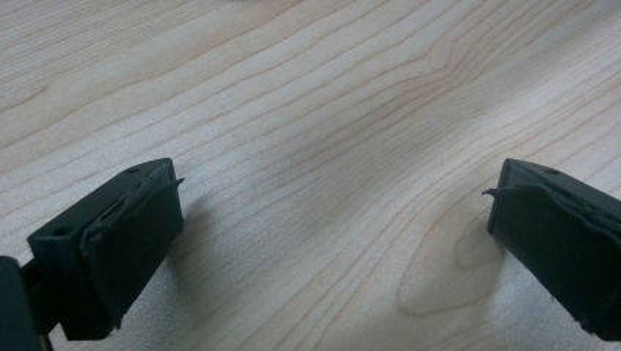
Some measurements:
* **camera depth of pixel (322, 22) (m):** 0.13
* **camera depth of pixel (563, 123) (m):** 0.11
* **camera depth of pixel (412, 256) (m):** 0.09
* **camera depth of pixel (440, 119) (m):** 0.11
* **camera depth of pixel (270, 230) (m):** 0.09
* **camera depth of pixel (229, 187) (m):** 0.10
